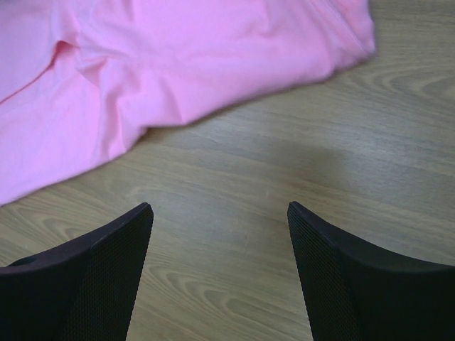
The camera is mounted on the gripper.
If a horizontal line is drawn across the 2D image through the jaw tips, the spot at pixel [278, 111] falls above it.
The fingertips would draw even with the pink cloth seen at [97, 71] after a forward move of 7 inches.
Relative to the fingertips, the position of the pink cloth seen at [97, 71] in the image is higher.
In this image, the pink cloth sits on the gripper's left.
